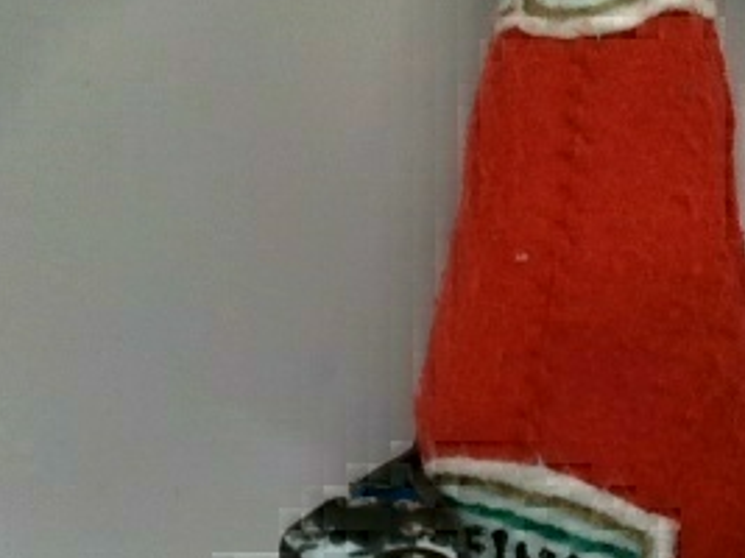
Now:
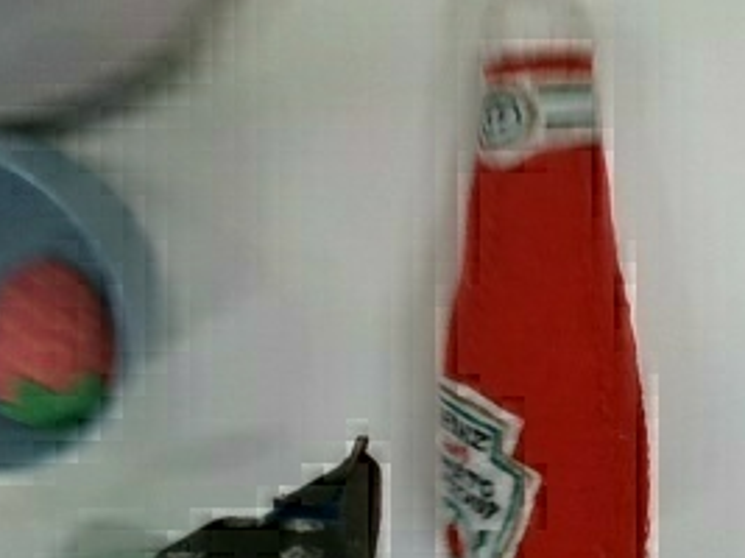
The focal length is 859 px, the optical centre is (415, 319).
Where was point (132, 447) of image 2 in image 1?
out of view
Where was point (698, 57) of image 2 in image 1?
out of view
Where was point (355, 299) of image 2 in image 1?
out of view
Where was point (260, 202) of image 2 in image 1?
out of view
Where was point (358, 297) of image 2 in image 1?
out of view
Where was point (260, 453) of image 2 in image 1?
out of view
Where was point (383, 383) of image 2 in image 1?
out of view
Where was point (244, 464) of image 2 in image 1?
out of view
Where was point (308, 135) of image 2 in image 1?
out of view
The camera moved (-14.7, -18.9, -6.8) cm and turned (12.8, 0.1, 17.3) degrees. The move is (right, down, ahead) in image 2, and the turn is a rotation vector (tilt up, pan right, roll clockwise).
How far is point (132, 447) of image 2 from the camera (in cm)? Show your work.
Match in image 1: out of view, so can't triangulate
Depth by eye: about 29.2 cm
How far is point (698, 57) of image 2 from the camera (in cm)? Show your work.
Match in image 1: out of view, so can't triangulate
Depth by eye: about 29.7 cm
